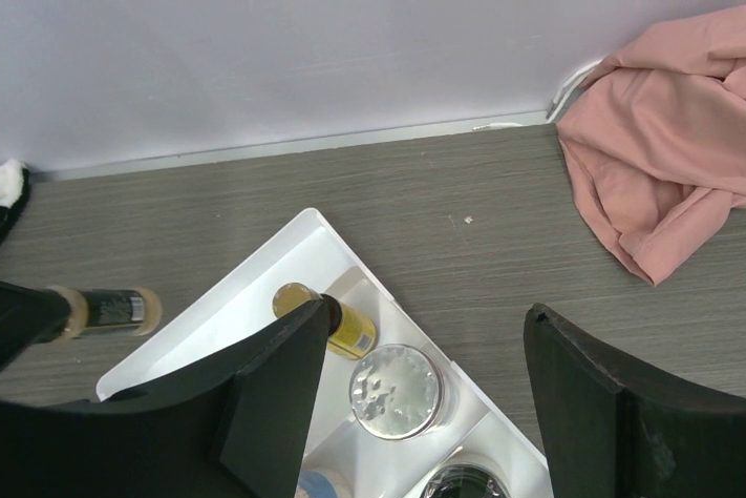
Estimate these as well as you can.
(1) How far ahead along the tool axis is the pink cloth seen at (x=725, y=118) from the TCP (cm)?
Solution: 22.5 centimeters
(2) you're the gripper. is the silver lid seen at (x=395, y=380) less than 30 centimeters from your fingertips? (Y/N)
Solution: Y
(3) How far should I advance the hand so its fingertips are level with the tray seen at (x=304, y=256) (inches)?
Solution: 8.9 inches
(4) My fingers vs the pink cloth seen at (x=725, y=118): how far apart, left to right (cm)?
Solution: 23.3 centimeters right
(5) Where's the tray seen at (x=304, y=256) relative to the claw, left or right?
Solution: Left
